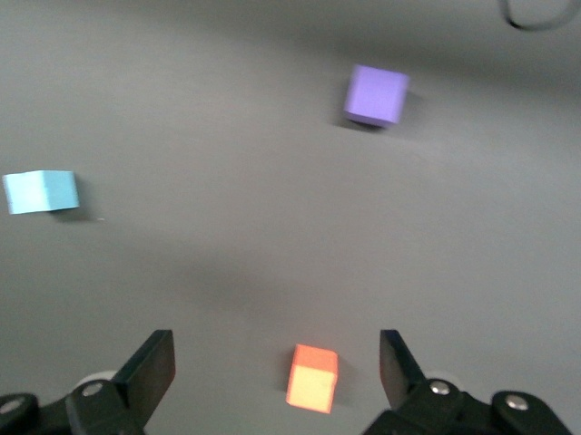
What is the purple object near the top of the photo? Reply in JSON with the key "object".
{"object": "block"}
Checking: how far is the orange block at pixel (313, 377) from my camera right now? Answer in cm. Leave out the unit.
49.8
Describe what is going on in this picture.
Three small coloured blocks, one light blue, one purple and one orange, are spread out on a plain grey surface. Two black gripper fingers reach in from the bottom corners, with the orange block lying between them. Part of a dark, curved, cable-like object shows in the top right corner.
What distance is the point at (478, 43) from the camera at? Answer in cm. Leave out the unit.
48.1
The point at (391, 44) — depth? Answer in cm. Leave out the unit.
49.2
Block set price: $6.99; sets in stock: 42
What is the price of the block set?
$6.99
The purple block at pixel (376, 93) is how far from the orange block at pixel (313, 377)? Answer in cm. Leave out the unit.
39.7
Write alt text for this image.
Light blue, purple and orange blocks on a grey surface, with black gripper fingers at the bottom of the view.
